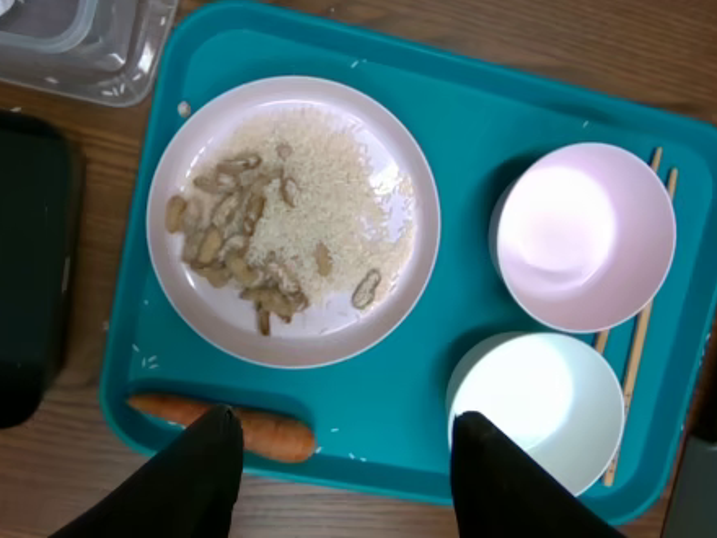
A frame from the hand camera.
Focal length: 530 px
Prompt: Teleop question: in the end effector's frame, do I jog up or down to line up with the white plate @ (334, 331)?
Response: down

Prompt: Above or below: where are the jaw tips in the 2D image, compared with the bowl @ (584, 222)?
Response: below

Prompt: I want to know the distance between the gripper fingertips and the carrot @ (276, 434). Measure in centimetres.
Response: 27.2

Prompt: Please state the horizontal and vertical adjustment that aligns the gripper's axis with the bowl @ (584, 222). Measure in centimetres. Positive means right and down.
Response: 16.5, 7.7

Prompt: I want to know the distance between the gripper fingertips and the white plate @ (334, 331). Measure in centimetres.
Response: 26.9

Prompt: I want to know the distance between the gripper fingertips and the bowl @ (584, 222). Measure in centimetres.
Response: 32.7

